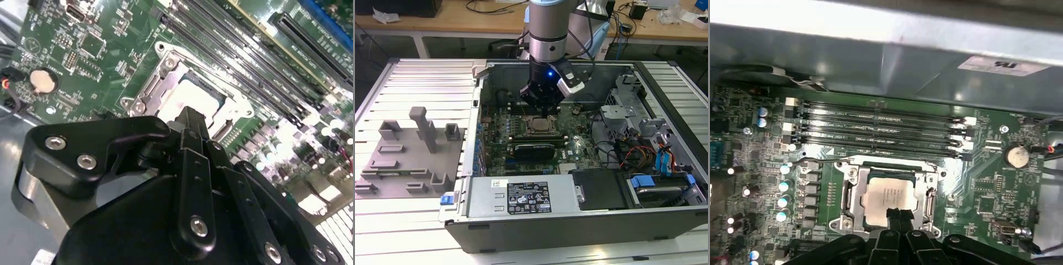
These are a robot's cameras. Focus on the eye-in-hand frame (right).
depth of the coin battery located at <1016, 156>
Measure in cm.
I'd estimate 19.8cm.
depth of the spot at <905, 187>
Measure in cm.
I'd estimate 19.2cm.
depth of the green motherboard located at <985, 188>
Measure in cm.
I'd estimate 20.4cm.
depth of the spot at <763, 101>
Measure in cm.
I'd estimate 19.1cm.
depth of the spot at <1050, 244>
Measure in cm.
I'd estimate 22.4cm.
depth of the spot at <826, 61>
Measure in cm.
I'd estimate 12.4cm.
